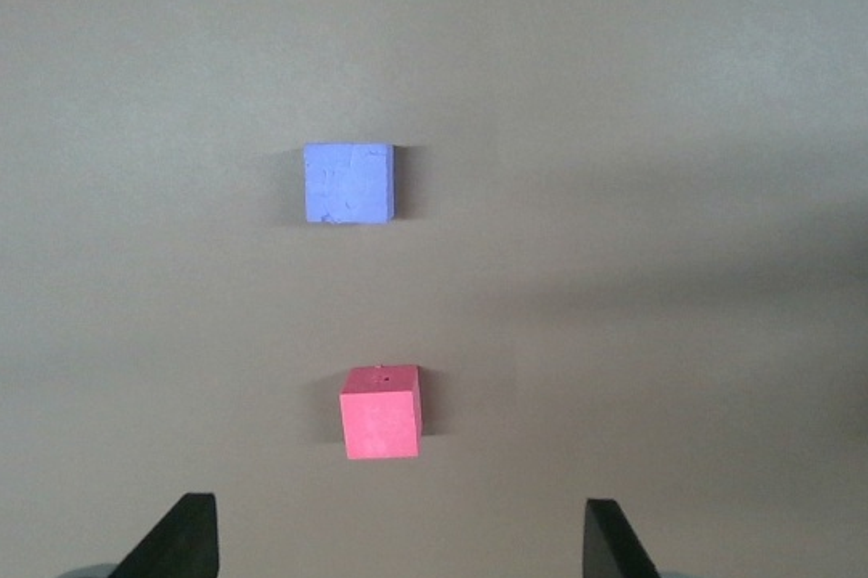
What's the left-right separation from the fingertips to the purple-blue cube at (348, 172)? Give it in m.
left by 0.059
What's the left-right separation from the fingertips to the pinkish-red cube at (380, 400)? Give it in m.
left by 0.040
What's the along-axis gap between the gripper tips and the pinkish-red cube at (380, 400)? Give it in m. Just the number.
0.340
